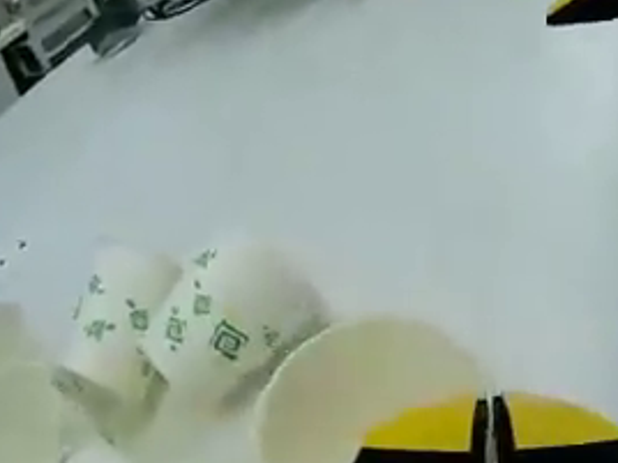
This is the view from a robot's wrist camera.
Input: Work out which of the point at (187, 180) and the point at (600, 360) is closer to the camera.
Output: point at (600, 360)
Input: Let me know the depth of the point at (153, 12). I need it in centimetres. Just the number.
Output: 96.9
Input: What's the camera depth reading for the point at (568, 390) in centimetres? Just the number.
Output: 19.4
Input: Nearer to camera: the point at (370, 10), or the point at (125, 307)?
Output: point at (125, 307)
